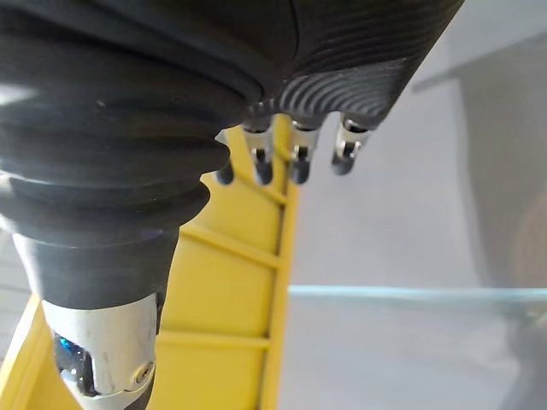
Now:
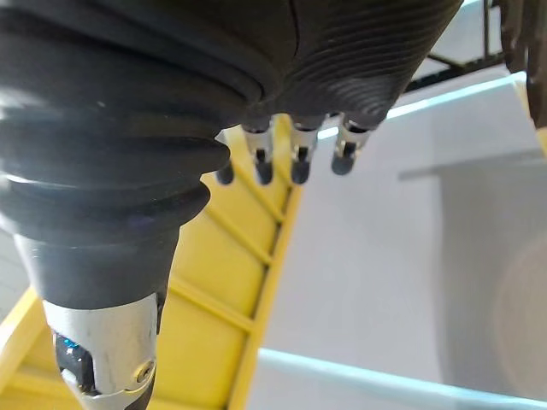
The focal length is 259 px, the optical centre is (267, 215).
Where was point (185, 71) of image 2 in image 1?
on the gripper
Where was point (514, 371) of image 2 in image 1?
out of view
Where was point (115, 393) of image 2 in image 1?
on the gripper
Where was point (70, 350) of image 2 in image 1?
on the gripper
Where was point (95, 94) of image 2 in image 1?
on the gripper
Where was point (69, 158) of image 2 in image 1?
on the gripper
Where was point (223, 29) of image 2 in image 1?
on the gripper
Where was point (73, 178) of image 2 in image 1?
on the gripper
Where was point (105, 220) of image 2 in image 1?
on the gripper
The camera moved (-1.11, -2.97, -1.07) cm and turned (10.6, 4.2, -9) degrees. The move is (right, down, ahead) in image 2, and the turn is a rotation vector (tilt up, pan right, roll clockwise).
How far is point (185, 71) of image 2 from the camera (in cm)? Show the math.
Same point in image 1: it moves with the camera, so can't triangulate
Estimated depth ≈ 4.7 cm
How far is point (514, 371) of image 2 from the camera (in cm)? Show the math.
Same point in image 1: out of view, so can't triangulate
Estimated depth ≈ 60.8 cm
